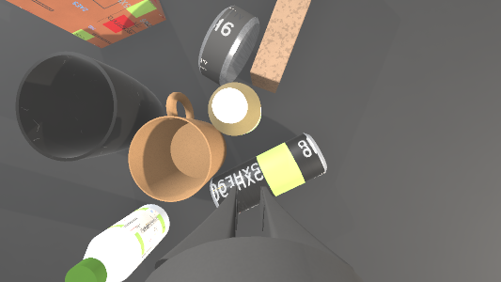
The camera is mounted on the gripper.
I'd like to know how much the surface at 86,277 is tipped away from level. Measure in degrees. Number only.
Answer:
0
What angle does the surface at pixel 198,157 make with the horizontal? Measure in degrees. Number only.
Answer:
0
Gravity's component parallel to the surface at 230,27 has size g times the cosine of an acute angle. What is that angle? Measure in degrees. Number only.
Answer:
78
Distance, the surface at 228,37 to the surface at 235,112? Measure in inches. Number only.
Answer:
3.3
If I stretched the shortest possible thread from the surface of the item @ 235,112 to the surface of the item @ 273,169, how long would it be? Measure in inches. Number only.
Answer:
1.2
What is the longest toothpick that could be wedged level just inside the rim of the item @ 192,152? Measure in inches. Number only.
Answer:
3.1
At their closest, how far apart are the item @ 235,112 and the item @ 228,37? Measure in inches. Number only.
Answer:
0.3
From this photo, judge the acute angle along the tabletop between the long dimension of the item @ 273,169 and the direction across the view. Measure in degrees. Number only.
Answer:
27
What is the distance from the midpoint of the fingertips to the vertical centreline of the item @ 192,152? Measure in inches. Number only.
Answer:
3.2
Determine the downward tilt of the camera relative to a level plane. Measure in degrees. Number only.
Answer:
86
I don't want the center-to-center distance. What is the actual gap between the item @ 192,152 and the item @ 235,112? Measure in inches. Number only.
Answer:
0.4
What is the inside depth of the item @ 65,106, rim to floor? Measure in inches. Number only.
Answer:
5.0
